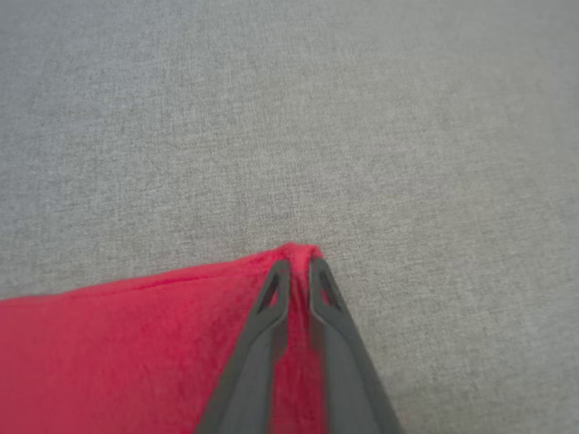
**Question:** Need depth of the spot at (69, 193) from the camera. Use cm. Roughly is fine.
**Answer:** 12

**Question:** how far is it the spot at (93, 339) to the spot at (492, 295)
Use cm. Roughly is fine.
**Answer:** 14

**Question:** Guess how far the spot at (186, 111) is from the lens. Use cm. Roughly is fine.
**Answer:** 13

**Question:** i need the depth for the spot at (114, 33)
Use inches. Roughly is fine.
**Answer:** 6

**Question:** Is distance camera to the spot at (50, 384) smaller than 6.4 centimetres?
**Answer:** Nope.

